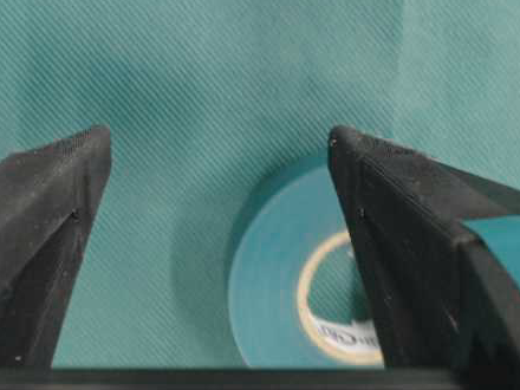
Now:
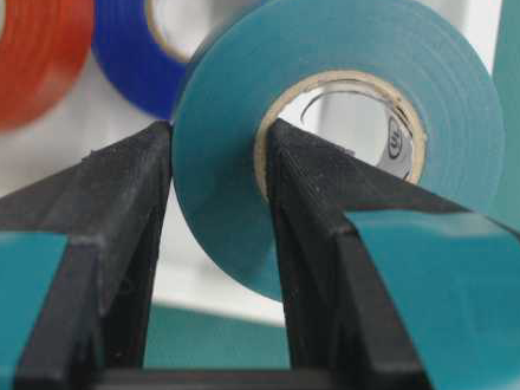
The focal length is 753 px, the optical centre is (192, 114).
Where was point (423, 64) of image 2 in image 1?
out of view
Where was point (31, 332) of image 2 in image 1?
on the gripper
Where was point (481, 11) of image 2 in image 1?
out of view
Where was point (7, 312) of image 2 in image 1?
on the gripper
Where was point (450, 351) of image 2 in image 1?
on the gripper
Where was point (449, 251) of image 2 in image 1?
on the gripper
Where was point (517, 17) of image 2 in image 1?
out of view
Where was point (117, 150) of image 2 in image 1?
on the gripper
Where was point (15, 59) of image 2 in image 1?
out of view
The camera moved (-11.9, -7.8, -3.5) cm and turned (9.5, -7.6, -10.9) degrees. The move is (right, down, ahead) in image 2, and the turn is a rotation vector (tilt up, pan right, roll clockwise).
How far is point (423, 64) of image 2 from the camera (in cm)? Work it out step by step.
In image 1: out of view, so can't triangulate
Depth by eye ≈ 14.0 cm
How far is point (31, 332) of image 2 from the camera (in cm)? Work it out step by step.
In image 1: it moves with the camera, so can't triangulate
Depth by eye ≈ 6.9 cm
